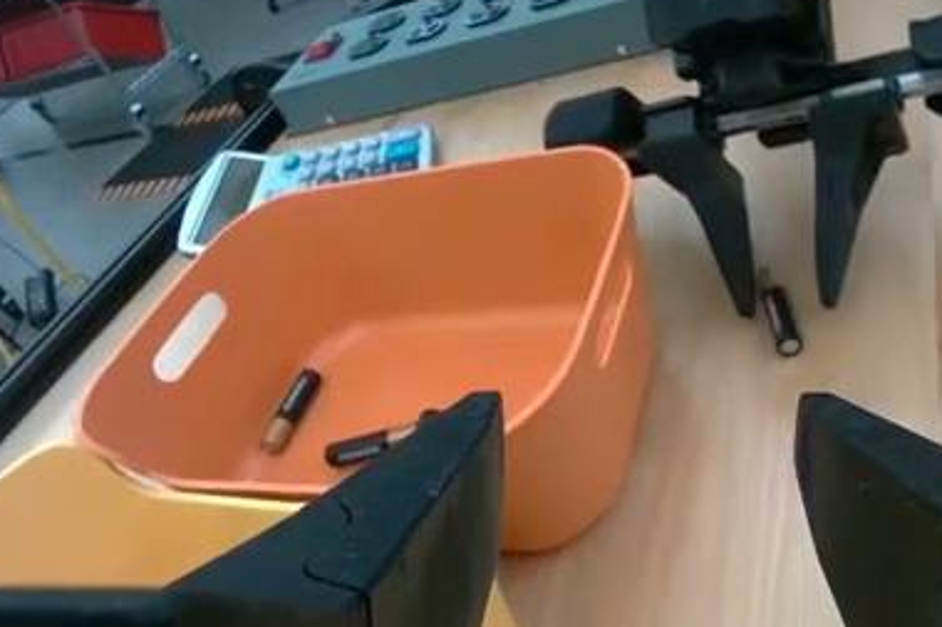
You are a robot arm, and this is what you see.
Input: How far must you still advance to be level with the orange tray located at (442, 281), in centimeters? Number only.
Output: 27.8
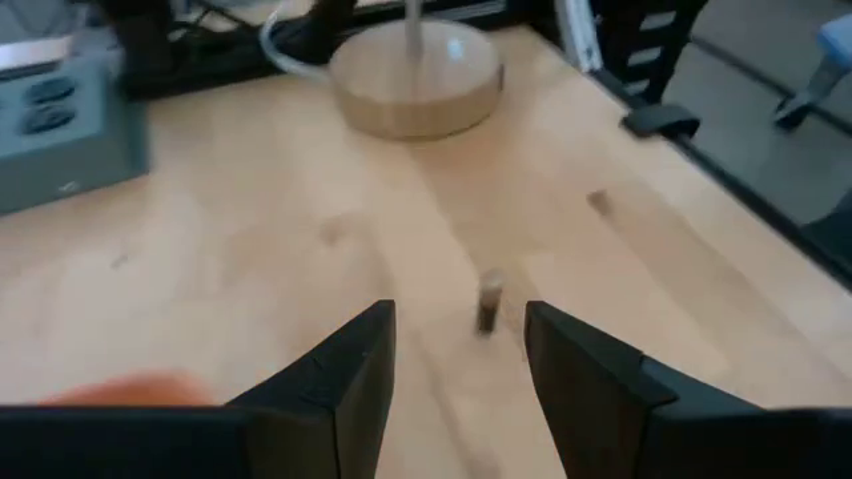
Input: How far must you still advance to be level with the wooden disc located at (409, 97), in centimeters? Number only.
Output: 24.7
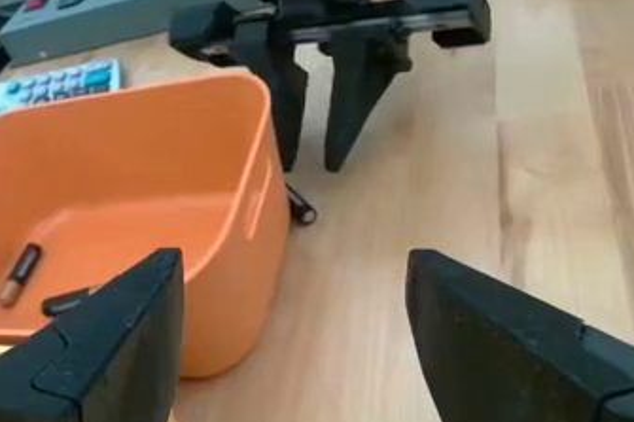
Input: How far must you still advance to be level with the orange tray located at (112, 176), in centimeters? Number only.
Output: 28.1
